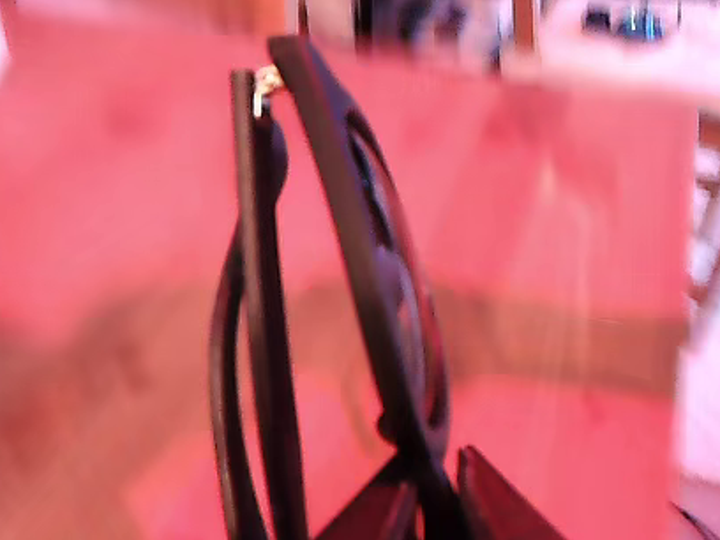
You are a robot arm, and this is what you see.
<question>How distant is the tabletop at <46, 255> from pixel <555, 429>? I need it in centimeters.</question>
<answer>25.8 cm</answer>
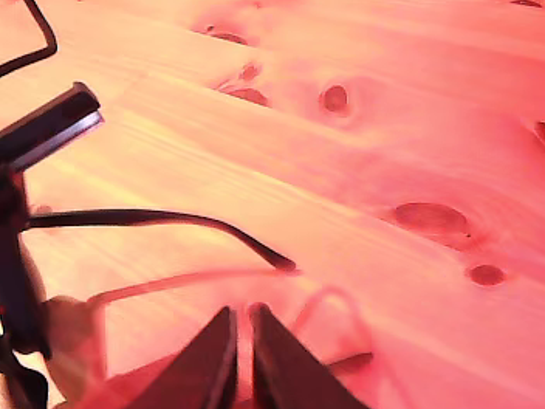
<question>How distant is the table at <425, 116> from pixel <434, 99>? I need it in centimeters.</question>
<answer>1.4 cm</answer>
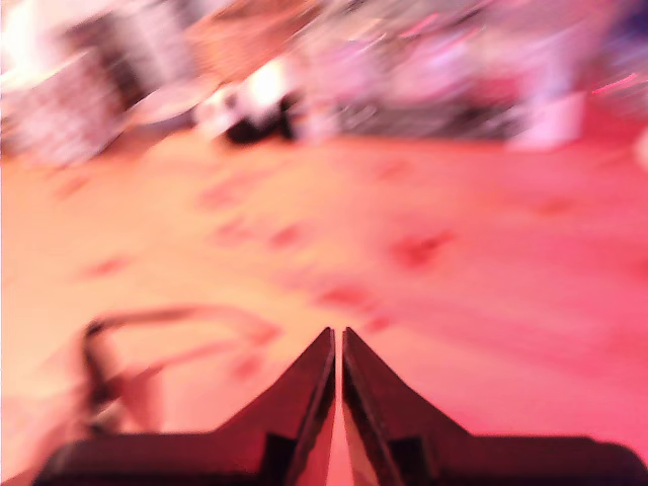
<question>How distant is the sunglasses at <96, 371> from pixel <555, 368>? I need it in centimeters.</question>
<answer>34.6 cm</answer>
